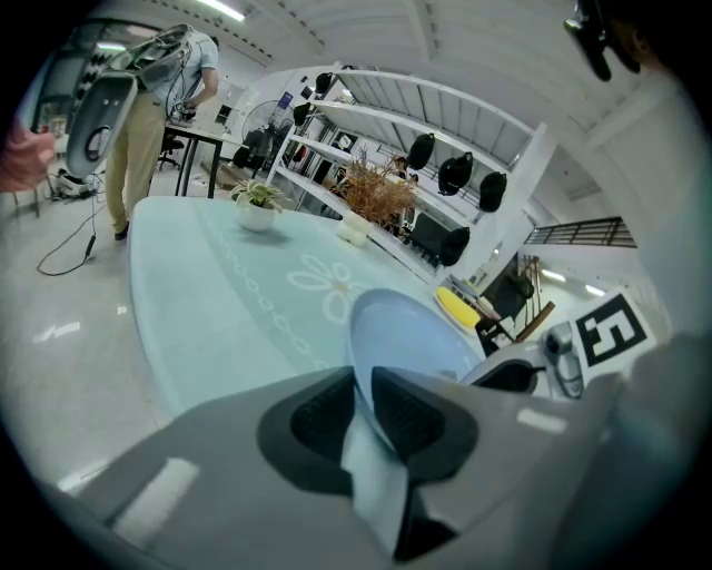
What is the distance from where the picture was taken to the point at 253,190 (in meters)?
0.182

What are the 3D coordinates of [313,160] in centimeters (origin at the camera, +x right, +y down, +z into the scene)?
(-151.2, -385.7, 447.5)

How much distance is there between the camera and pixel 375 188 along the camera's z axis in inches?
15.72

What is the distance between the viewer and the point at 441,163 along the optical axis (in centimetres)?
122.7

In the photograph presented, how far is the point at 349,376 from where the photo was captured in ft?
0.315

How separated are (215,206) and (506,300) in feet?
6.208

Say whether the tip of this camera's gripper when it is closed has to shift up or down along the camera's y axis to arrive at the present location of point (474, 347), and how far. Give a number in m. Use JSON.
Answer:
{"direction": "down", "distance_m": 0.115}

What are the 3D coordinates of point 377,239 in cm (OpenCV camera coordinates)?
(12.1, -31.6, 119.7)

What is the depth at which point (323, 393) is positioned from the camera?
0.070 m

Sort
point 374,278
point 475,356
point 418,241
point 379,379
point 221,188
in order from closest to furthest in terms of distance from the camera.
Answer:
point 379,379, point 475,356, point 374,278, point 418,241, point 221,188

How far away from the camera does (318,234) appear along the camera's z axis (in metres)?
0.392

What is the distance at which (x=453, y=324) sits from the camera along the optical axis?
16.08 inches

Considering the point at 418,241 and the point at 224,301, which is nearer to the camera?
the point at 224,301

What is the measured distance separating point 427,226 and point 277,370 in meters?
1.758

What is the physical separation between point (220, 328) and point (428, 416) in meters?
0.147

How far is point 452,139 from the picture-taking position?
0.819m

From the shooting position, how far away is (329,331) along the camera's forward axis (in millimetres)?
172

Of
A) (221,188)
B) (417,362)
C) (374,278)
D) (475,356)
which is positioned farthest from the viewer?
(221,188)

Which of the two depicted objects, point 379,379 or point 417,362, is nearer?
point 379,379

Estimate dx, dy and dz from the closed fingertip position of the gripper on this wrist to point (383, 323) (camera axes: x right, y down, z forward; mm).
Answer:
(22, 2, 112)

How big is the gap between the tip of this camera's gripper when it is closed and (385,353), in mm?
85

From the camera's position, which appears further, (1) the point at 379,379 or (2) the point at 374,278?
(2) the point at 374,278

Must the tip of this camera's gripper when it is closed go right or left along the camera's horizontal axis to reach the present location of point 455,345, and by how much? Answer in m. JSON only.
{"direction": "right", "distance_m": 0.152}

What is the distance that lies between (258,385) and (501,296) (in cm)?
173.1

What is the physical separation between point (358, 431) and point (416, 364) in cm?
12.6

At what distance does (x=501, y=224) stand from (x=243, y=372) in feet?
5.731

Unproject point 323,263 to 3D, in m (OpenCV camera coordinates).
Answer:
(-0.066, -0.034, 0.285)
